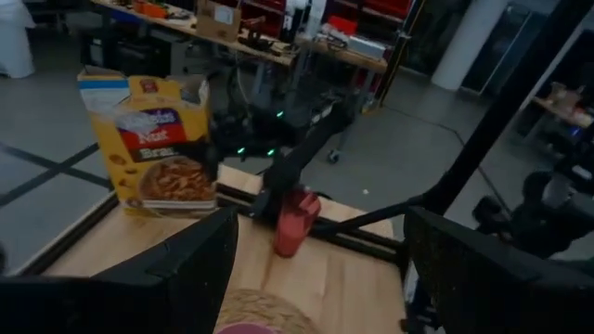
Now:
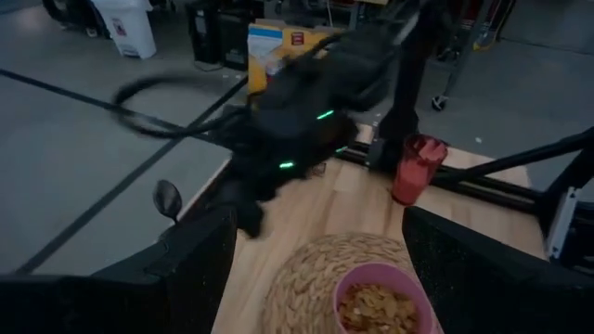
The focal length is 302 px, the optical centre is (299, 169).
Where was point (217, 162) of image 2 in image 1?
[96, 205]
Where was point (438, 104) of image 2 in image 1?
[332, 157]
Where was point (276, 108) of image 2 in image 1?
moved
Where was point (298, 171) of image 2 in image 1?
moved
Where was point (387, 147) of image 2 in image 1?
[271, 200]
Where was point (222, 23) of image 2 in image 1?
[123, 56]
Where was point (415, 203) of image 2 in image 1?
[294, 255]
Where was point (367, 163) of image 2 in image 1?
[251, 214]
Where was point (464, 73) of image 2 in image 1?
[355, 132]
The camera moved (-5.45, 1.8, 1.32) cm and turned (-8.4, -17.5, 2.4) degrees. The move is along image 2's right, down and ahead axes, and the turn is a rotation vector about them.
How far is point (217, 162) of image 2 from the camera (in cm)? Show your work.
In image 1: (96, 205)
Lens distortion: small
Corrected for the turn = (96, 205) rotated by (8.4, 17.5, -2.4) degrees = (212, 164)
Parallax in x = 212 − 217 = -5 px, too small to triangulate
Depth by eye ≈ 212.7 cm
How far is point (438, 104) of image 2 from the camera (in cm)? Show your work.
In image 1: (332, 157)
Lens distortion: small
Corrected for the turn = (332, 157) rotated by (8.4, 17.5, -2.4) degrees = (432, 105)
Parallax in x = 432 − 438 = -6 px, too small to triangulate
Depth by eye ≈ 268.1 cm
